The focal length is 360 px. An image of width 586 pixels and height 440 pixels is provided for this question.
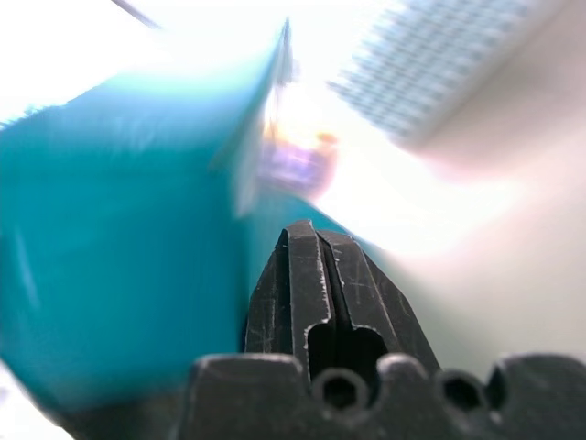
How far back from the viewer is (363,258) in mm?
73

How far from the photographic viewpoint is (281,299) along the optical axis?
6.7 cm

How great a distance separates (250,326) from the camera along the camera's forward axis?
6.3 centimetres

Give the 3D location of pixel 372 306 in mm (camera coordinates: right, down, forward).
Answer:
(15, 16, 64)

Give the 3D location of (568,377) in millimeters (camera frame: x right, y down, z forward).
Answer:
(38, 22, 48)

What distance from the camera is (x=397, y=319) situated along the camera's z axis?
63 millimetres

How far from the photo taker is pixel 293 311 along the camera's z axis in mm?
62

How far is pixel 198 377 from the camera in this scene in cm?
4.7

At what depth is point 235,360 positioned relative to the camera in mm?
49

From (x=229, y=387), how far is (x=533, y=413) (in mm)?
38

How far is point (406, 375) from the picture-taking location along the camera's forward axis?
52 millimetres

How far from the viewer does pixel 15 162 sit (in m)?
0.088

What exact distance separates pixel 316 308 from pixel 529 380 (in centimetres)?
3.2

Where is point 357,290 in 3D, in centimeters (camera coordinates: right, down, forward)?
(1.3, 1.3, 6.6)

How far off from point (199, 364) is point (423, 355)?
1.40 inches
